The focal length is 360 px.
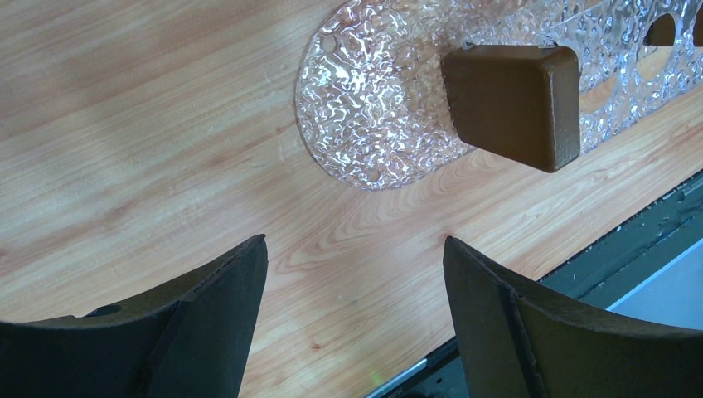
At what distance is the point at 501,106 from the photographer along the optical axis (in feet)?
0.625

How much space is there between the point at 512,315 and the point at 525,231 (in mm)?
266

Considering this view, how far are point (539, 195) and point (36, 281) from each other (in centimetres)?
35.2

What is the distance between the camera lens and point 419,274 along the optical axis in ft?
0.954

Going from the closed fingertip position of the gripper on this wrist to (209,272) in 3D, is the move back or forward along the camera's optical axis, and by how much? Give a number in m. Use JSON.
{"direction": "back", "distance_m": 0.048}

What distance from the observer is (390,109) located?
0.729 ft

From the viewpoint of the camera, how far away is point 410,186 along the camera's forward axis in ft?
0.832

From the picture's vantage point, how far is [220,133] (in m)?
0.189

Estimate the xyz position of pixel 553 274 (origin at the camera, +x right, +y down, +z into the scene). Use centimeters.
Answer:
(20.2, 7.4, 36.9)

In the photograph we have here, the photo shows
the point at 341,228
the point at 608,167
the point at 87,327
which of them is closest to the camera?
the point at 87,327

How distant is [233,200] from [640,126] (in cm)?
37.0

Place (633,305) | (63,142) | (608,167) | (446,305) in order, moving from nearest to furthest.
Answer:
(63,142)
(446,305)
(608,167)
(633,305)

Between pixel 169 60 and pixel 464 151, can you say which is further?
pixel 464 151

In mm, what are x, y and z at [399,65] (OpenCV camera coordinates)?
(25, -82, 214)

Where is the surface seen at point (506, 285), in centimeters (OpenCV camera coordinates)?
(3.9, 2.2, 9.4)

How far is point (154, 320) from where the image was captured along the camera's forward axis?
0.067m

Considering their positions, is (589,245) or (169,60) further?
(589,245)

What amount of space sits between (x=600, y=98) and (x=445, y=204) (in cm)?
11.9

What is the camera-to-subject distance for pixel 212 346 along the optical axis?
0.303 feet

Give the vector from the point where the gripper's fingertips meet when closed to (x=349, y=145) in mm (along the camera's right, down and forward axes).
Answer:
(-4, -52, 71)

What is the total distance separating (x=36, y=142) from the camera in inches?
6.24

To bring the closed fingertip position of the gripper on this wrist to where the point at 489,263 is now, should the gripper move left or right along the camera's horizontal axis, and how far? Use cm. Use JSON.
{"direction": "right", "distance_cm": 4.3}

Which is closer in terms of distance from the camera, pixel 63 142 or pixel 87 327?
pixel 87 327

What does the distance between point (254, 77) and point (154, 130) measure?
56mm

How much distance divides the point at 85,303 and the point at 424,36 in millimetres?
244

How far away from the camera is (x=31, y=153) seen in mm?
159

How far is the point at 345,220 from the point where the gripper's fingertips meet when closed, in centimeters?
9.3
